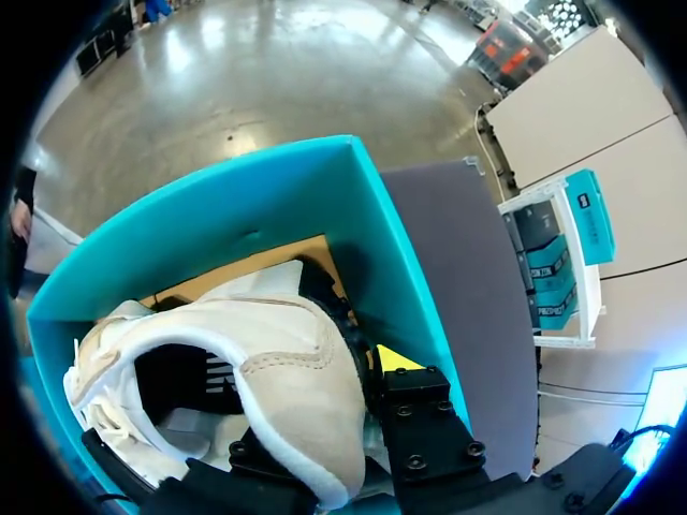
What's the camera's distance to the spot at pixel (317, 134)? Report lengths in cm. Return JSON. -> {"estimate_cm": 115.0}
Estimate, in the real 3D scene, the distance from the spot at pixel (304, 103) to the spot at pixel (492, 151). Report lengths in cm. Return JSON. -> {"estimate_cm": 166.6}
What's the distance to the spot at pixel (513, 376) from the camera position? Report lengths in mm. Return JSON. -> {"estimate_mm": 309}
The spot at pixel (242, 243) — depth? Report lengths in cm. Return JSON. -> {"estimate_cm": 17.8}
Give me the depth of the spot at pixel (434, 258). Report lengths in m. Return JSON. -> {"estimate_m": 0.292}
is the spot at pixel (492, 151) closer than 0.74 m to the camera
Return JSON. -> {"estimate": false}
